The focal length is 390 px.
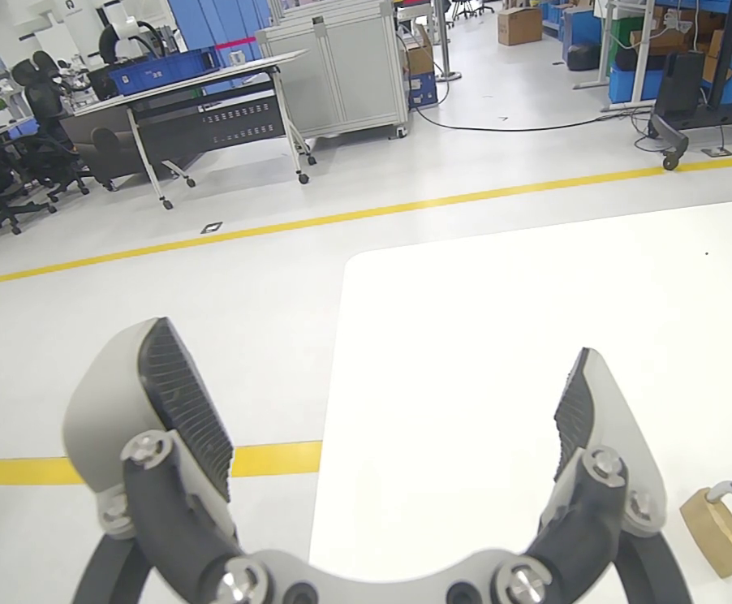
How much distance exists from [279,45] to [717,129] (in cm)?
301.9

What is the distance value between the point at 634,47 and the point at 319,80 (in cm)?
227.3

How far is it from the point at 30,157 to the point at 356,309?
5402mm

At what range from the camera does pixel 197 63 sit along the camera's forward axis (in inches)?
104.22

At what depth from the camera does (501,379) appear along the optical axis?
338 millimetres

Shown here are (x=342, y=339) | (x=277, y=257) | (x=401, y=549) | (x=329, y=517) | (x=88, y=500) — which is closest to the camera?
(x=401, y=549)

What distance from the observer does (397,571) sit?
24.2 cm

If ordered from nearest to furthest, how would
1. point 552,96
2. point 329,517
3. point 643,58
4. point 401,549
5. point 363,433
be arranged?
point 401,549
point 329,517
point 363,433
point 643,58
point 552,96

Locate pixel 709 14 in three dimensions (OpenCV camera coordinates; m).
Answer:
(2.111, -1.798, 2.203)

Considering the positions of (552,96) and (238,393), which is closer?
(238,393)

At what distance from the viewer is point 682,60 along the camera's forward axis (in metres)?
1.809

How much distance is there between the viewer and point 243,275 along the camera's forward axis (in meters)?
2.138

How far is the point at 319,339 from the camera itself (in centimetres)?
161.3

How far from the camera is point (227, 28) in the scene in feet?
21.237

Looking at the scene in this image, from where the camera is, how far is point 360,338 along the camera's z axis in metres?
0.413

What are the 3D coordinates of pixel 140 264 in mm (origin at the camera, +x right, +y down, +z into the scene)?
(-1416, -235, 2529)

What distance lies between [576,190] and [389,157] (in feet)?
4.649

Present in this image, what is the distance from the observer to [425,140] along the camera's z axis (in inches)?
120.77

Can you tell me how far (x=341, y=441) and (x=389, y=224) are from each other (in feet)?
6.436

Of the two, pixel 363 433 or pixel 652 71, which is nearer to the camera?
pixel 363 433

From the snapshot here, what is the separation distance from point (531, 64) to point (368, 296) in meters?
4.861

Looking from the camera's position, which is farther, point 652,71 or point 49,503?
point 652,71

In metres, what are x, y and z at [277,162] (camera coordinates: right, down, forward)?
(-0.749, -1.173, 3.428)
